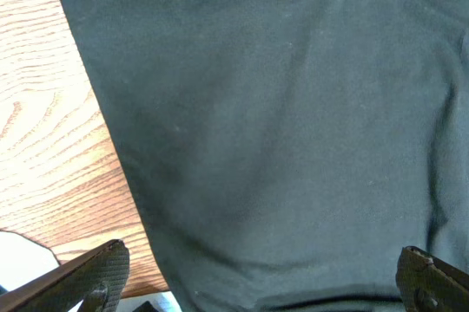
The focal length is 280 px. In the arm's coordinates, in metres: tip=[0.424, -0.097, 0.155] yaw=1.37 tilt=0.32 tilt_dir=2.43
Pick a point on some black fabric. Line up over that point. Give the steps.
Black fabric: pixel (325, 122)
Going straight down, the gripper lands at: (234, 163)
Error right in the picture: about 0.082 m
Error up in the picture: about 0.037 m
Picture right, in the arm's axes = (cos(yaw), sin(yaw)) = (cos(1.37), sin(1.37)) = (0.199, 0.980)
Picture up, in the arm's axes = (-sin(yaw), cos(yaw)) = (-0.980, 0.199)
Move = error right * picture right + error up * picture up = 0.082 * (0.199, 0.980) + 0.037 * (-0.980, 0.199) = (-0.020, 0.088) m
New position = tip + move = (0.424, -0.097) + (-0.020, 0.088) = (0.404, -0.009) m
Length of the move = sqrt((-0.020)^2 + 0.088^2) = 0.090 m
Lined up already (within 0.02 m)? 0.090 >= 0.02, so no
